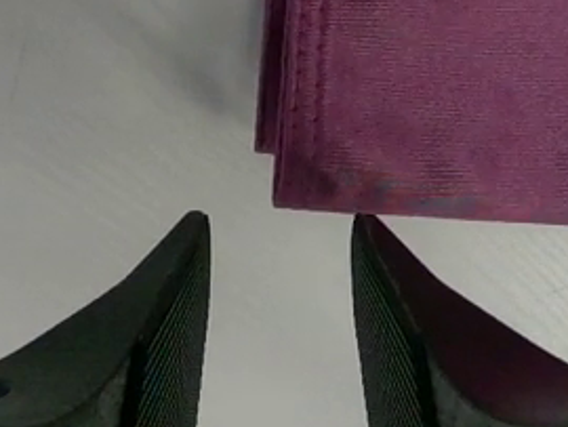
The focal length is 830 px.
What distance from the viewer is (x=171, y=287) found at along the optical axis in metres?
0.109

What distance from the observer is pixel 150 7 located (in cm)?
15.5

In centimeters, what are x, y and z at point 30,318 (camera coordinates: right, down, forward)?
(-6.2, 2.5, 20.6)

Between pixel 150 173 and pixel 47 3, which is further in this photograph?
pixel 150 173

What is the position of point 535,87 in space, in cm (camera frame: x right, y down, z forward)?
(4.9, -2.5, 15.8)

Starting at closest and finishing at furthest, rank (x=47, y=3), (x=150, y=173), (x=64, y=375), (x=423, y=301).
1. (x=64, y=375)
2. (x=423, y=301)
3. (x=47, y=3)
4. (x=150, y=173)

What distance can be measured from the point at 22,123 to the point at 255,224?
0.054 metres

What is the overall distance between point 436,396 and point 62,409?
0.032 meters

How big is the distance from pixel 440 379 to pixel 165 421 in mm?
32

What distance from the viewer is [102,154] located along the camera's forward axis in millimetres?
176

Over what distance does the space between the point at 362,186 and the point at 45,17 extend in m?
0.071

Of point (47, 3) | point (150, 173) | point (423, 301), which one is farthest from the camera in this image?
point (150, 173)

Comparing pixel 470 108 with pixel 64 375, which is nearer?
pixel 64 375

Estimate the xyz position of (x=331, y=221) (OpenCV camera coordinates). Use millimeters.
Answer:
(11, 2, 184)

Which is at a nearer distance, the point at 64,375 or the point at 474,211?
the point at 64,375

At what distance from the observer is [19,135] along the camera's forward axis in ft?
0.571

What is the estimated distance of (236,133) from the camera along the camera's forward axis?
0.563 feet

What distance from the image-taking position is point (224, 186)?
180mm

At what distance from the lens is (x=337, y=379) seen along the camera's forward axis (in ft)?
0.704

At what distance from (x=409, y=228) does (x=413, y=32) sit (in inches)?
1.94

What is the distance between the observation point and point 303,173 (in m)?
0.167

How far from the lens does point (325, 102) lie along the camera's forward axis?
160mm

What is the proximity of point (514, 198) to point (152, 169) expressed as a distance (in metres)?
0.077
